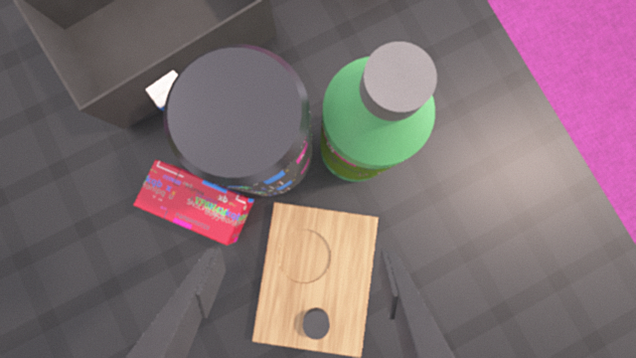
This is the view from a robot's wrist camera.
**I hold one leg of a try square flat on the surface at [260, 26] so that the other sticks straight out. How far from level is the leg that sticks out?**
roughly 0°

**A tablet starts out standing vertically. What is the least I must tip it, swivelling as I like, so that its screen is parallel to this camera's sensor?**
roughly 84°

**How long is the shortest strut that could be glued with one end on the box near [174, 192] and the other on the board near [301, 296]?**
roughly 1.8 centimetres

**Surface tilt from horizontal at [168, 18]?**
roughly 0°

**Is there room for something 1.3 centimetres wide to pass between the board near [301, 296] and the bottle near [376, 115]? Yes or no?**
yes

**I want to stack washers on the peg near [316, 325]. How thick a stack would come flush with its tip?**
roughly 0.9 centimetres

